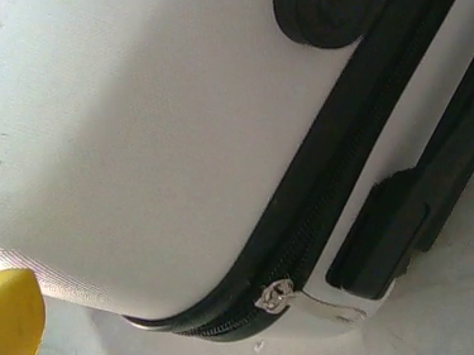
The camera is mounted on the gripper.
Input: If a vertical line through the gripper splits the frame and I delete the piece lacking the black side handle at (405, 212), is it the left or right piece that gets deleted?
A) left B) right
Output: A
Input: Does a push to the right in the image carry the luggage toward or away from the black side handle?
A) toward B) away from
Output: A
